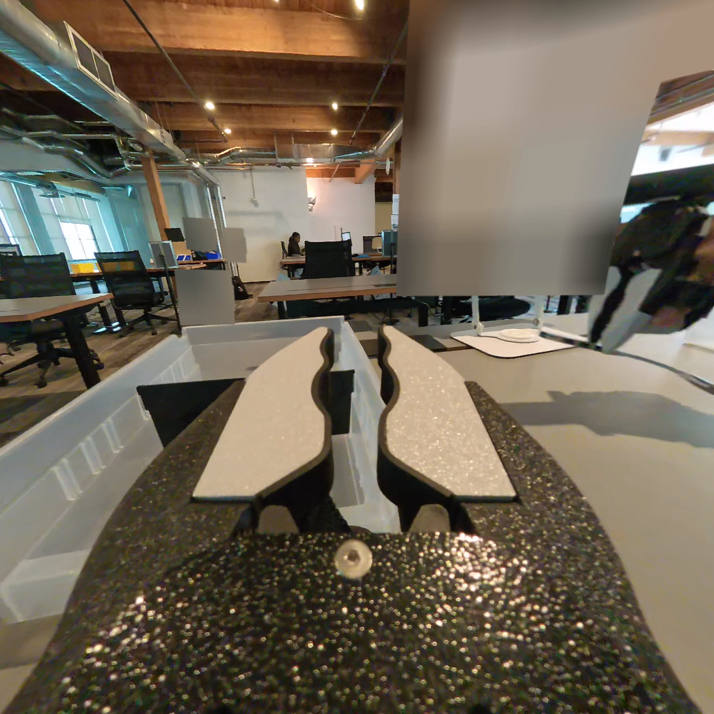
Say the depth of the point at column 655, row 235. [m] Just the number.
0.287
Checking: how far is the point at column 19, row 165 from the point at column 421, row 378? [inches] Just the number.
315.2
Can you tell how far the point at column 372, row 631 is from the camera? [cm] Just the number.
4.1
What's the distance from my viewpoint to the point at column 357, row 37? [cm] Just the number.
356.7
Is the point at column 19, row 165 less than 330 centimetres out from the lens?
no
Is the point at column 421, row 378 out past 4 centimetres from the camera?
yes
